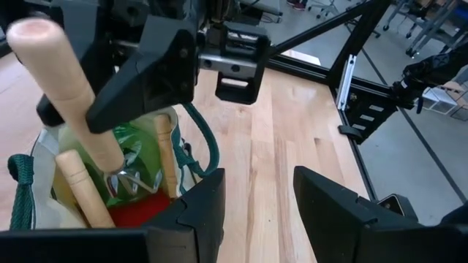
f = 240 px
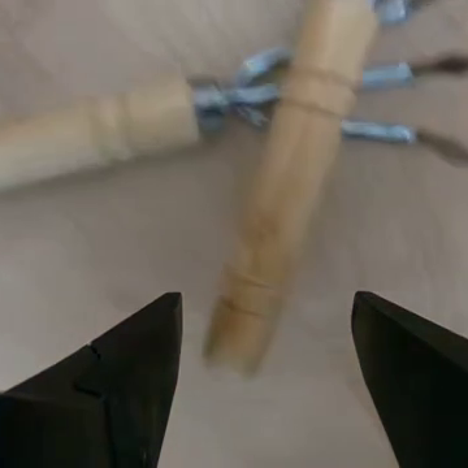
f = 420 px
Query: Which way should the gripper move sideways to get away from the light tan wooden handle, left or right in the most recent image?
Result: Left
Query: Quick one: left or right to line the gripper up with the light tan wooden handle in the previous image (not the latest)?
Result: Left
